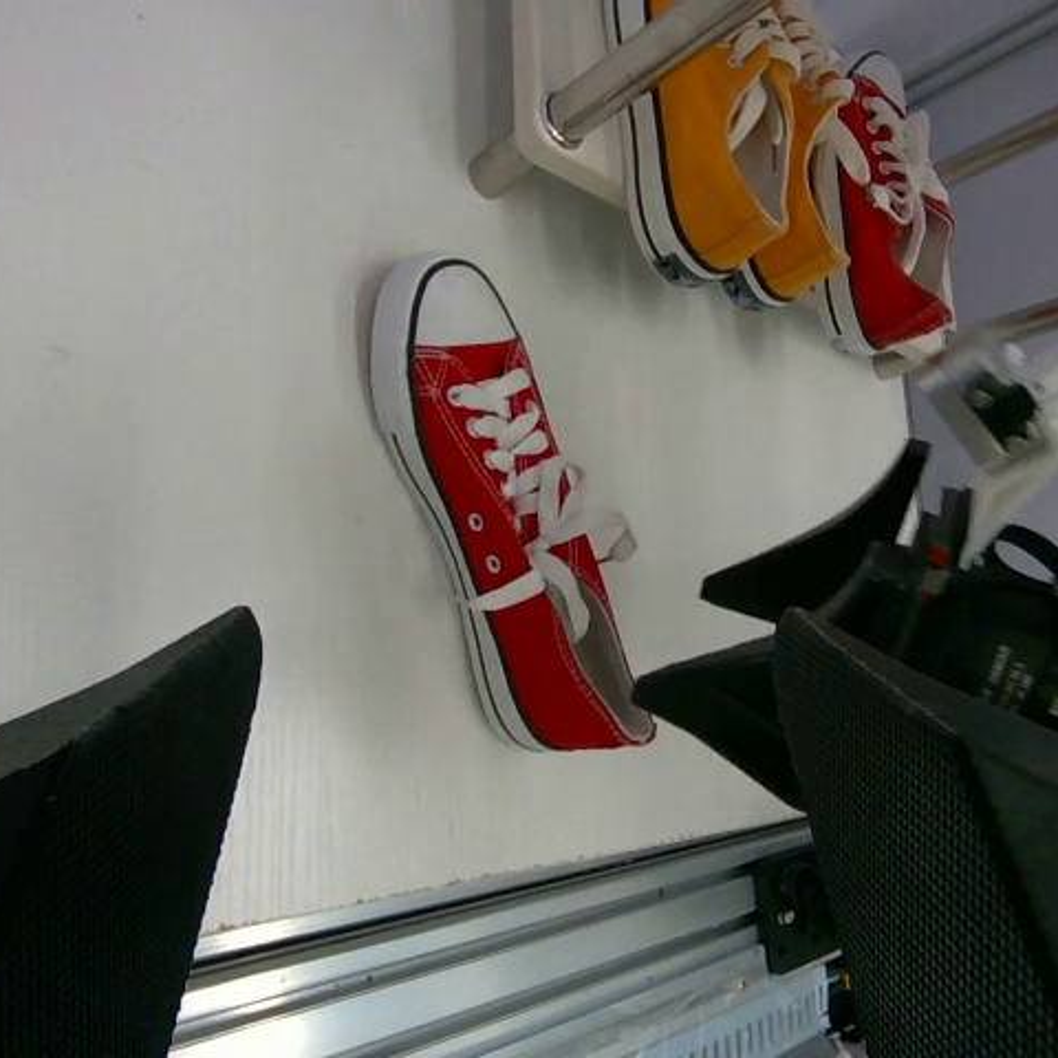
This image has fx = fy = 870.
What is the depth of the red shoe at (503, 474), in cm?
41.5
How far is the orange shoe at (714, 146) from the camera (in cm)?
46.3
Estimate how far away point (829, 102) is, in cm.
47.9
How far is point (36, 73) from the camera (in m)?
0.331
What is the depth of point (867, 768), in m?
0.113
